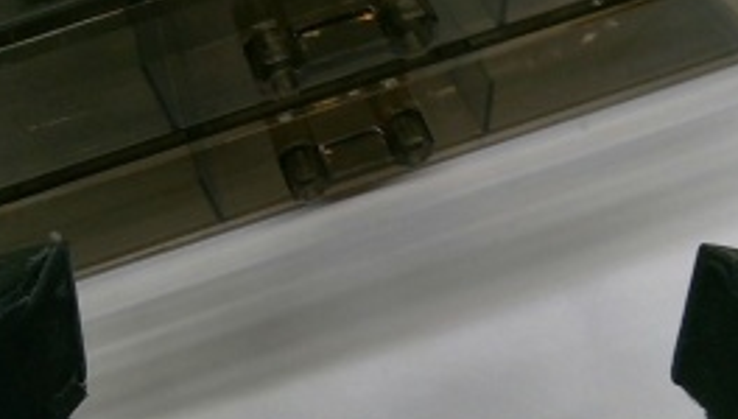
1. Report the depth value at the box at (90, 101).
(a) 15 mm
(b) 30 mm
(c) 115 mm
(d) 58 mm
(c) 115 mm
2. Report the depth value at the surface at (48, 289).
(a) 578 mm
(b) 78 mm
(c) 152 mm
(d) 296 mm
(b) 78 mm
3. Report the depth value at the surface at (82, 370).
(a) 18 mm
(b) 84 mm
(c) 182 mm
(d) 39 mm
(b) 84 mm
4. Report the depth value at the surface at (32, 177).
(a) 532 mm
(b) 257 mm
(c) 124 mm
(c) 124 mm
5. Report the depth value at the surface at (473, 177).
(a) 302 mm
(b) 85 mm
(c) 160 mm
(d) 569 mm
(c) 160 mm
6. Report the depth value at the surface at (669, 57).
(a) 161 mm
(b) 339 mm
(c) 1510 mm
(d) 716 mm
(a) 161 mm
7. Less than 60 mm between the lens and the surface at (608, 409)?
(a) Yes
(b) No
(b) No
